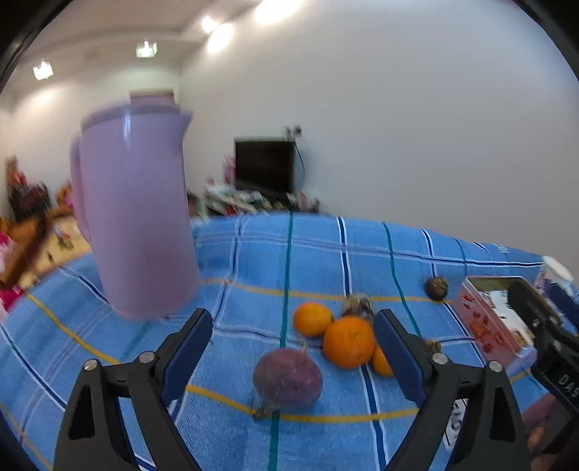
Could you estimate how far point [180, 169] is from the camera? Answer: Somewhere near 20.2 cm.
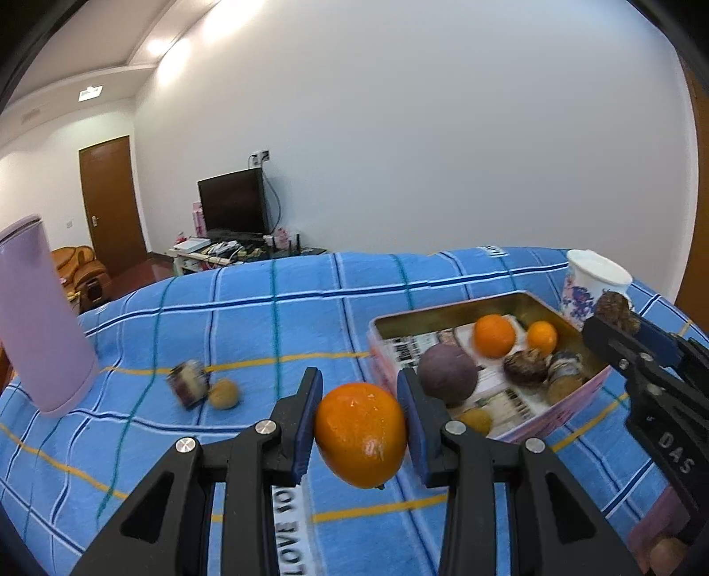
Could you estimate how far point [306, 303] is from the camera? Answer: Somewhere near 30.6 cm.
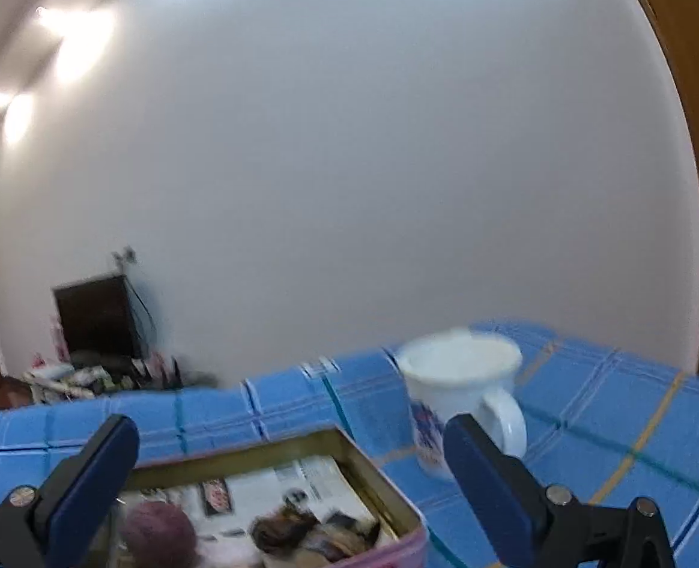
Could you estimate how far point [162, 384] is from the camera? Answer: Somewhere near 135.3 cm.
